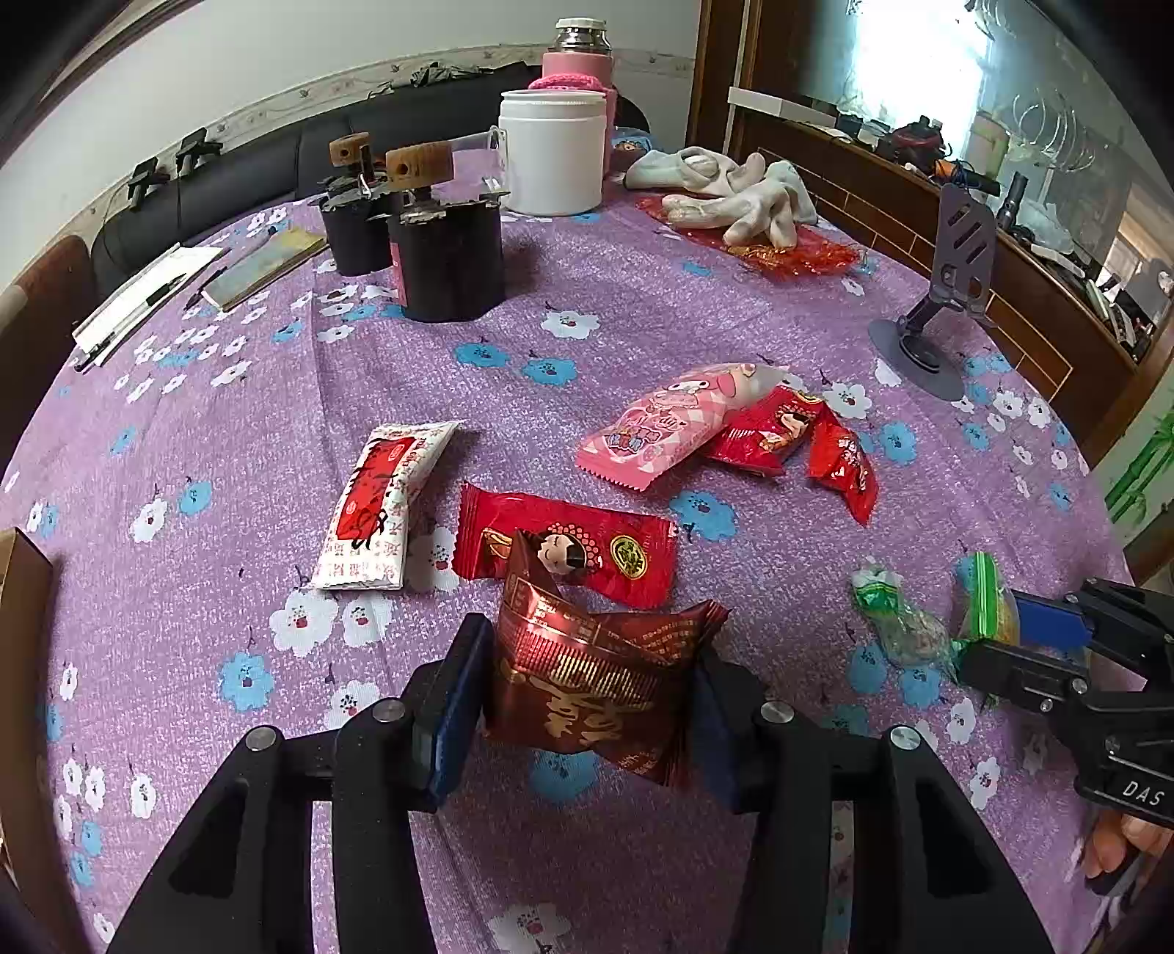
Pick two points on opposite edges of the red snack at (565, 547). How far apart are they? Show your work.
Actual size ≈ 6.6 cm
Opposite edges: (458, 529), (674, 566)
Apparent size = √((674 − 458)² + (566 − 529)²) = 219 px
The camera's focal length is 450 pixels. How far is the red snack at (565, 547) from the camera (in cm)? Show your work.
Distance from the camera = focal length × actual size / apparent size = 450 × 6.6 / 219 = 13.6 cm
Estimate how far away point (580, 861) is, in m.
0.090
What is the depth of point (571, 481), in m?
0.157
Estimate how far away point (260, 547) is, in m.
0.134
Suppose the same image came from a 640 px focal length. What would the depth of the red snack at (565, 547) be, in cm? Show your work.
Distance from the camera = focal length × actual size / apparent size = 640 × 6.6 / 219 = 19.3 cm
